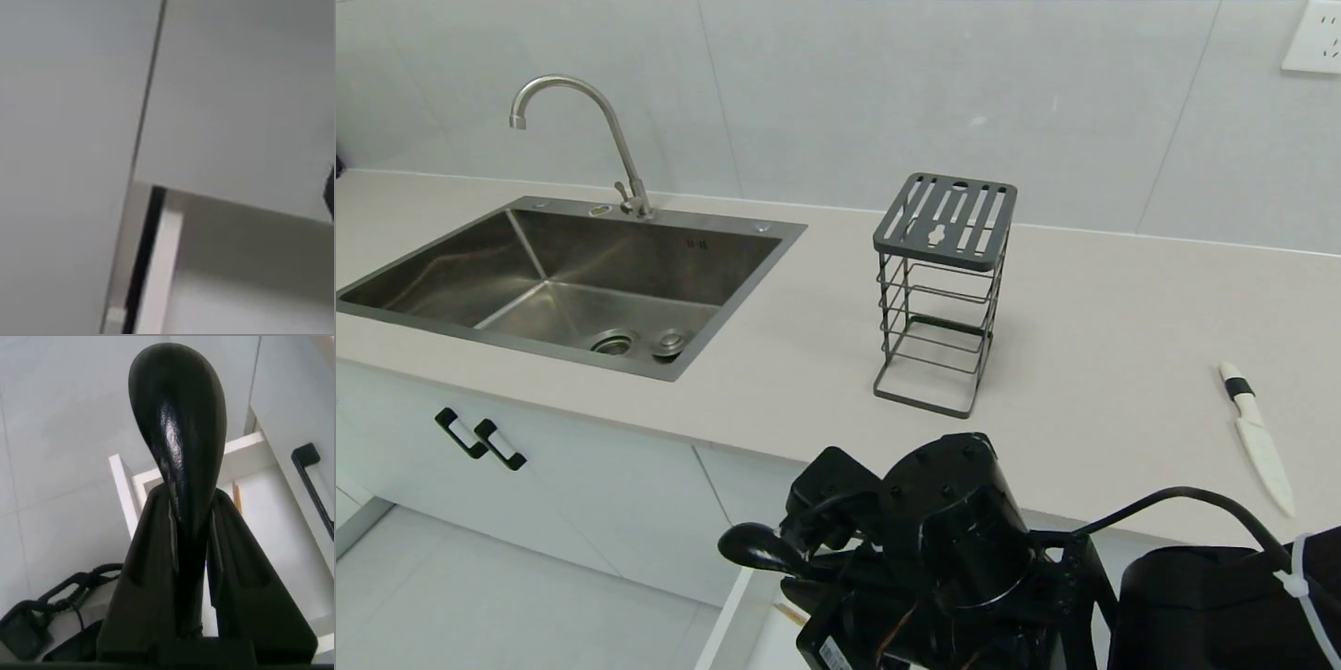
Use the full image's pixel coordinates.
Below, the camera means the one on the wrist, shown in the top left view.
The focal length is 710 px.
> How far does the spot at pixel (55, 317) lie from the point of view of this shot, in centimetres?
The depth of the spot at pixel (55, 317) is 67.6 cm.
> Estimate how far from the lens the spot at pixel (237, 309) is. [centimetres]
The spot at pixel (237, 309) has a depth from the camera of 70.2 cm.
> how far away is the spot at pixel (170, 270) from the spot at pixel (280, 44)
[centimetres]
A straight line from the spot at pixel (280, 44) to the spot at pixel (170, 270) would be 21.0 cm long.
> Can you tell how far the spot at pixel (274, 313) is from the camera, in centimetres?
The depth of the spot at pixel (274, 313) is 70.7 cm.
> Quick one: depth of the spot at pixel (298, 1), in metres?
Measured from the camera, the spot at pixel (298, 1) is 0.414 m away.
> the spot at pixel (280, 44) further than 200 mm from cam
Yes
